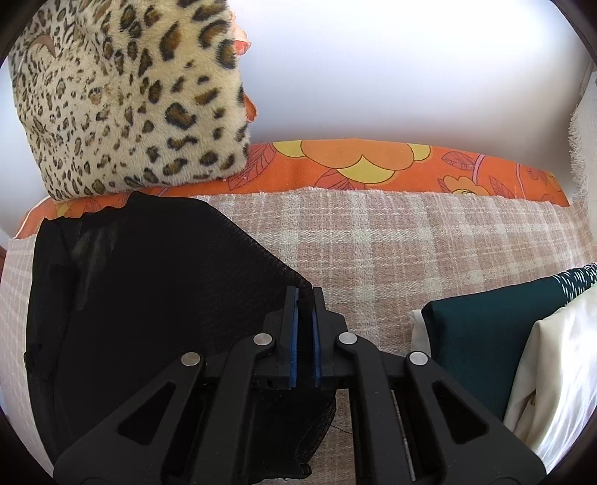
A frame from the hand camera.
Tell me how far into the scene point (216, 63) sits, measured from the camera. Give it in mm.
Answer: 117 mm.
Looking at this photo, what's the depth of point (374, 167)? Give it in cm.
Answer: 18.5 cm.
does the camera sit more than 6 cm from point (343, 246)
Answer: Yes.
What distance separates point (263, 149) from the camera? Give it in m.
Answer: 0.202 m.
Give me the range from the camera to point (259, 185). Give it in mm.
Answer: 180 mm.
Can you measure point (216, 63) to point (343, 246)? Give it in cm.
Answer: 15.2 cm.
